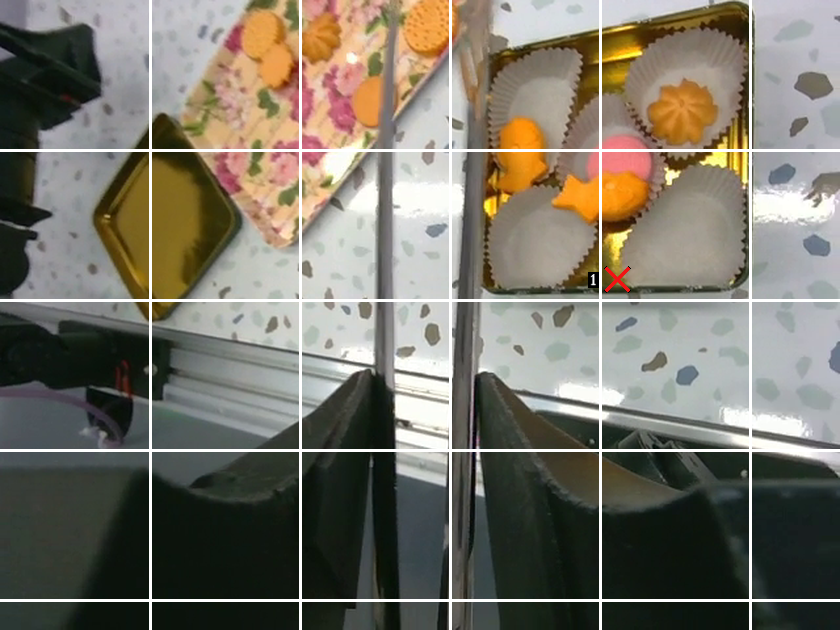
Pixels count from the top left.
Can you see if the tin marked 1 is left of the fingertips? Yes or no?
No
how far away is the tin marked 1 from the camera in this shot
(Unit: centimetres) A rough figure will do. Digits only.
37
